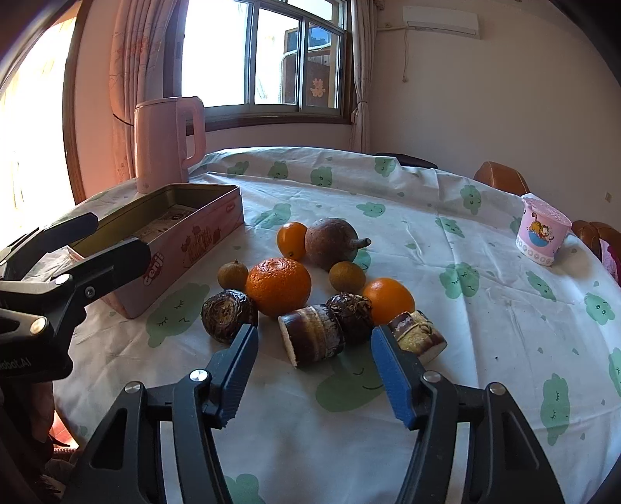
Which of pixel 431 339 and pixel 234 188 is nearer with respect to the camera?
pixel 431 339

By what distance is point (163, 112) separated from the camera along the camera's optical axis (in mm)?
344

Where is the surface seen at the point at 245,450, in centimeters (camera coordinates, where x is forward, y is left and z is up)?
(9.1, 3.4, -9.3)

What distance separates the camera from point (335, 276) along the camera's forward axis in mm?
186

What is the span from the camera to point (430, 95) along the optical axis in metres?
1.694

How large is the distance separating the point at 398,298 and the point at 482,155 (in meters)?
2.461

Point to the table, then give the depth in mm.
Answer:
(450, 351), 142 mm

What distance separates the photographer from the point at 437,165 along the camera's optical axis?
2021 millimetres

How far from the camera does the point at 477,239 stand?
293mm

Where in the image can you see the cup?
[542,231]

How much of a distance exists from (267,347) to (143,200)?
293mm

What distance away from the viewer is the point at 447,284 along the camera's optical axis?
7.98 inches

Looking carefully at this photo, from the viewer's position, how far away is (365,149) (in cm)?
218.6

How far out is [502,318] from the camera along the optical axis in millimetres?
166

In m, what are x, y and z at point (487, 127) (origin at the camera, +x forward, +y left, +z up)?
(1.507, -1.655, 1.323)

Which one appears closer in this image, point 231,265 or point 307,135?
point 231,265

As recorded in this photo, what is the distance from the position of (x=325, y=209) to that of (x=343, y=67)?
231.0cm

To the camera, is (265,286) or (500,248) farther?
(500,248)

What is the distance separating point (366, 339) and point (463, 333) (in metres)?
0.086
